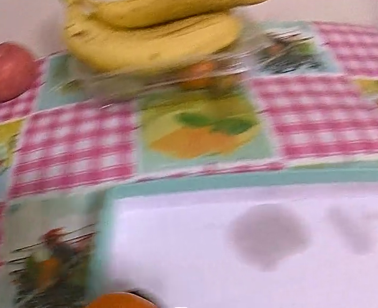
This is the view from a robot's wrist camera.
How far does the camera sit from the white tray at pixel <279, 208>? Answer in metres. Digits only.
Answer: 0.236
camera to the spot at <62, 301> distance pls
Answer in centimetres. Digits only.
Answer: 20.6
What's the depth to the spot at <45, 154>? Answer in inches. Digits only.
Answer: 11.6
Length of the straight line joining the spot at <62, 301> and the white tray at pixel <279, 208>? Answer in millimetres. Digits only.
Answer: 174
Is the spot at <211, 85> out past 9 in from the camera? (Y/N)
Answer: Y.
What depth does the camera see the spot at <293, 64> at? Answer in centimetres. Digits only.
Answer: 36.0
